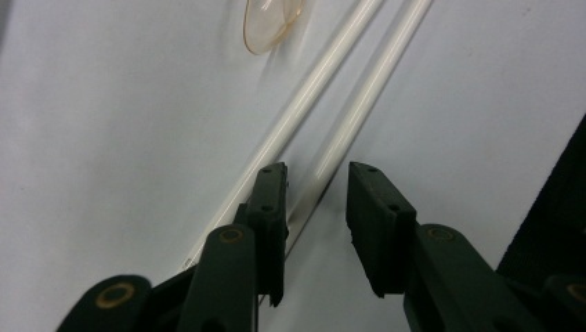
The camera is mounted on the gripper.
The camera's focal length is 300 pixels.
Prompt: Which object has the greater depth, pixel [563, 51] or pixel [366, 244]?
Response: Pixel [563, 51] sits farther back.

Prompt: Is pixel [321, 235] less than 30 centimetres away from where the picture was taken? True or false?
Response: true

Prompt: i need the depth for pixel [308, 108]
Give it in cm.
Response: Somewhere near 11.1 centimetres.

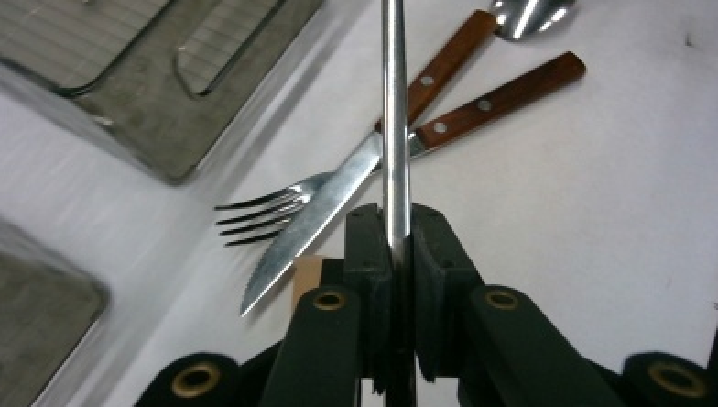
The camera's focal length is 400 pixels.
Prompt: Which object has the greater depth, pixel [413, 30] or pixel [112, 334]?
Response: Pixel [413, 30] sits farther back.

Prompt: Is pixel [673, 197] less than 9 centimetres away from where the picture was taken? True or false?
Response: false

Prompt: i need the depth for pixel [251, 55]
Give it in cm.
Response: Somewhere near 20.0 centimetres.

